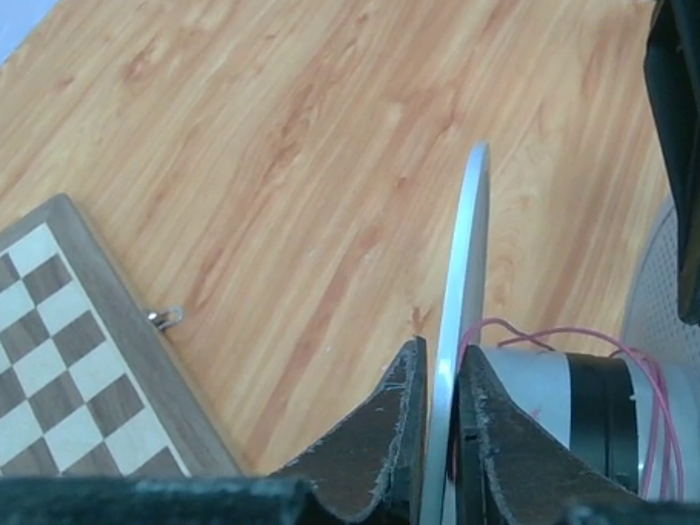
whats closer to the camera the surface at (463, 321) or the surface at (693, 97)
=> The surface at (463, 321)
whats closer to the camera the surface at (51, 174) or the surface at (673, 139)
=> The surface at (673, 139)
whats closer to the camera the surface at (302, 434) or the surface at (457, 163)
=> The surface at (302, 434)
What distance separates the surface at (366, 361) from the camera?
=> 16 inches
